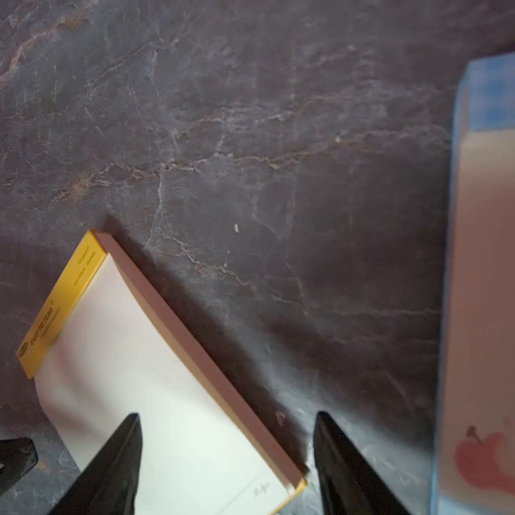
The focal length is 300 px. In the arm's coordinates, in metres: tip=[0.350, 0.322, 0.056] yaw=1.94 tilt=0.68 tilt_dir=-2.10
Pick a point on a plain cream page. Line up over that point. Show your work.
Plain cream page: pixel (110, 373)
Where the gripper would land: (267, 390)
Gap right in the image ~ -0.073 m
Gap up in the image ~ 0.003 m
Image right, in the arm's axes = (cos(yaw), sin(yaw)) = (cos(1.94), sin(1.94)) = (-0.361, 0.933)
Image up, in the arm's axes = (-sin(yaw), cos(yaw)) = (-0.933, -0.361)
Move = gap right * image right + gap up * image up = -0.073 * (-0.361, 0.933) + 0.003 * (-0.933, -0.361) = (0.024, -0.069) m
Target = tip + move = (0.350, 0.322) + (0.024, -0.069) = (0.374, 0.253) m
Length of the move = sqrt(0.024**2 + (-0.069)**2) = 0.073 m
Lined up already (within 0.02 m)? 0.073 >= 0.02, so no
